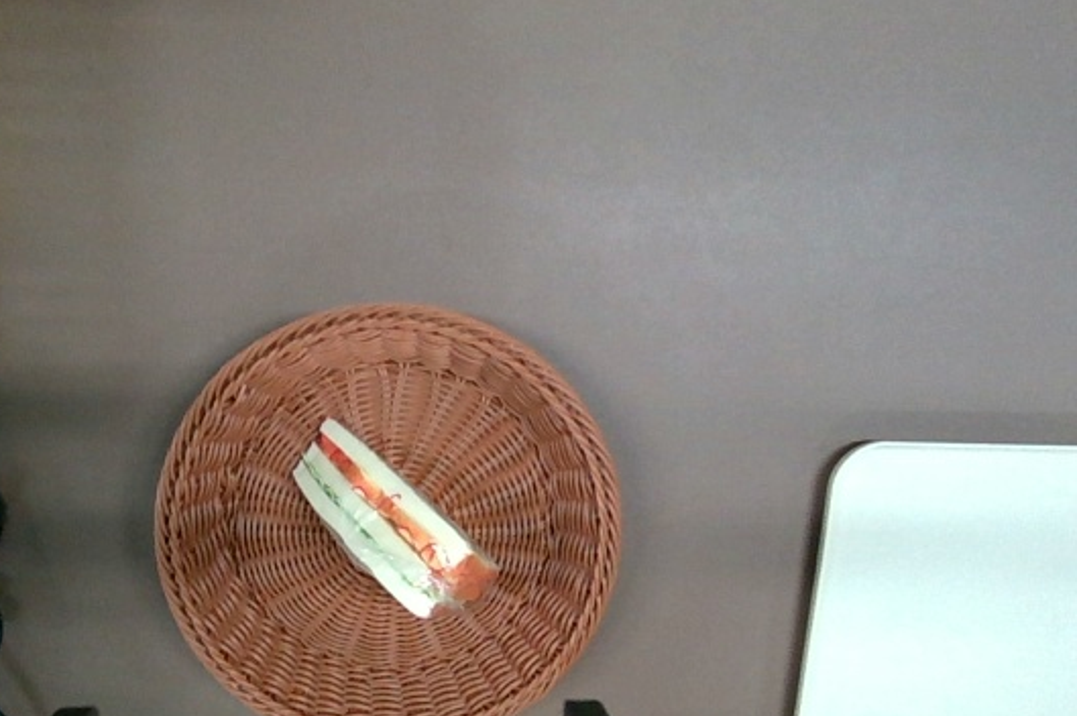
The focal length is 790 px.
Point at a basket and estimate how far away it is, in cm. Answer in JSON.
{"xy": [233, 619], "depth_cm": 53.6}
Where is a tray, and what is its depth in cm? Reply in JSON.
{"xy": [945, 611], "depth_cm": 57.1}
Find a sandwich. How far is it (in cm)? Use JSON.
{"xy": [389, 519], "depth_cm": 47.7}
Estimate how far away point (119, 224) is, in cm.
51.3
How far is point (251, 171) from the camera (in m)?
0.508
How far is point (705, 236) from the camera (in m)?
0.519
